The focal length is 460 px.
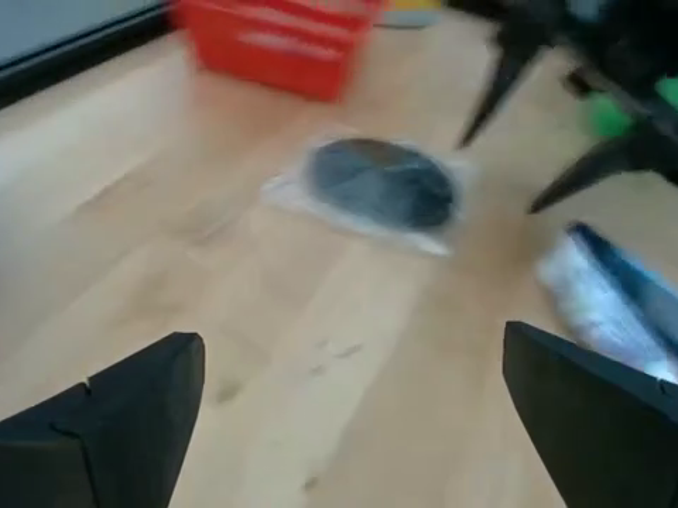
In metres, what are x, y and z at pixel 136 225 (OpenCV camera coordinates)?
(-0.113, -0.016, 0.248)

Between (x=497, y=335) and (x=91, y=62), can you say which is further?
(x=91, y=62)

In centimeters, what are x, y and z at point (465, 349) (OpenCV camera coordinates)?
(6.2, 4.7, 23.1)

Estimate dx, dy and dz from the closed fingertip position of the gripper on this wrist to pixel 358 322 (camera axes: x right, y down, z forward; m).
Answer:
(0.006, 0.014, 0.121)

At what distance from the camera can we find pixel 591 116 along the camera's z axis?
41.0 cm

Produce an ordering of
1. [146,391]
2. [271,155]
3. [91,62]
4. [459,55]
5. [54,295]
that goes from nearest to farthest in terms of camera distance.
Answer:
[146,391] → [54,295] → [271,155] → [91,62] → [459,55]

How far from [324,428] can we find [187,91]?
0.274 metres

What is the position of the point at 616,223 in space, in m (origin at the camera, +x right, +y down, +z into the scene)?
(0.186, -0.020, 0.319)

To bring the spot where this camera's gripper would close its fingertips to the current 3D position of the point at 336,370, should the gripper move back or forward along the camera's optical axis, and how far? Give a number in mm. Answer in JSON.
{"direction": "forward", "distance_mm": 101}

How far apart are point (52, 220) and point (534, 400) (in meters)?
0.249

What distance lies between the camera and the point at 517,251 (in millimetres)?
285

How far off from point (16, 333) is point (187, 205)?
11.0 centimetres

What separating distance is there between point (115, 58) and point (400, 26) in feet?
0.933

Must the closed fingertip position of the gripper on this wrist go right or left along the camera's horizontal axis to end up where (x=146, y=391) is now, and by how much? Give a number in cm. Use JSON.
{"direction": "left", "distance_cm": 3.5}

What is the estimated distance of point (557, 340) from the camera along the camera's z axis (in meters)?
0.096

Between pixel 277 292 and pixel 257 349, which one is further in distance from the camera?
pixel 277 292

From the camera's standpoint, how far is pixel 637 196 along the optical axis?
345mm

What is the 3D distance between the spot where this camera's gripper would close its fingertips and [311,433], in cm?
9.8

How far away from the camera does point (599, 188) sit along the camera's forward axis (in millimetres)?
345

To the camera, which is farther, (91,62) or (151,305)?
(91,62)

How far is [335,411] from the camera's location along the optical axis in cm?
19.8

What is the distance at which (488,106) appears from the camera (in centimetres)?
27.3

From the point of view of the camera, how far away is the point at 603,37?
0.256 meters

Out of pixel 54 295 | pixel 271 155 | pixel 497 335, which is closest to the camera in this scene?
pixel 54 295

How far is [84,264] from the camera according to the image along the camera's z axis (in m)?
0.225

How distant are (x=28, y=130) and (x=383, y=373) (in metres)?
0.272

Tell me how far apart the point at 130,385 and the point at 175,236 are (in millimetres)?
188
